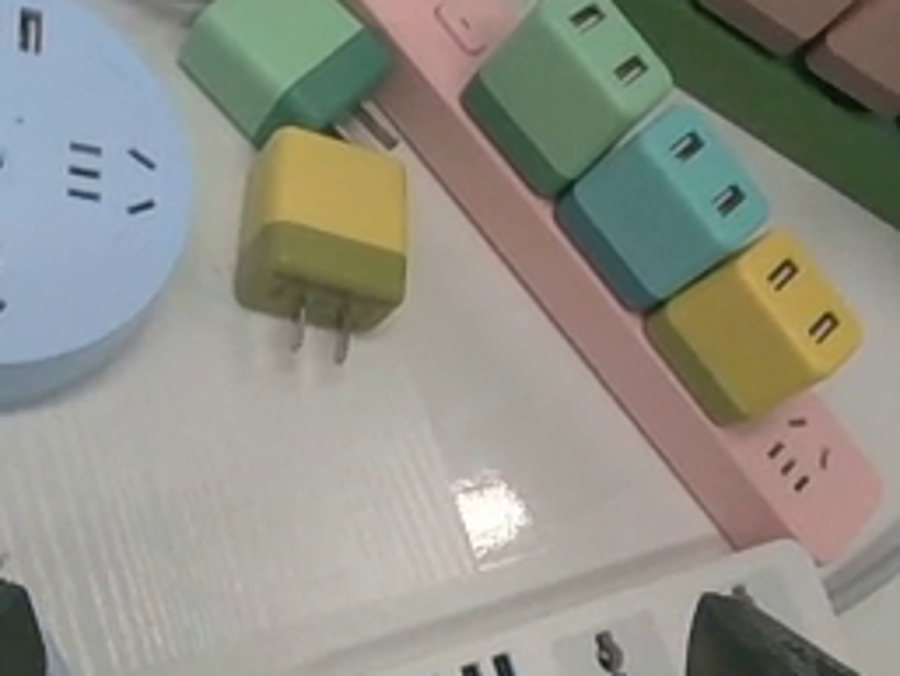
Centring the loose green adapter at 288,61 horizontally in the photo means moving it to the right.
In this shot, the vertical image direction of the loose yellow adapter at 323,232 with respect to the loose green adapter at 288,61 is down.
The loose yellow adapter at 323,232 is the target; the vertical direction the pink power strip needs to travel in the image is down.
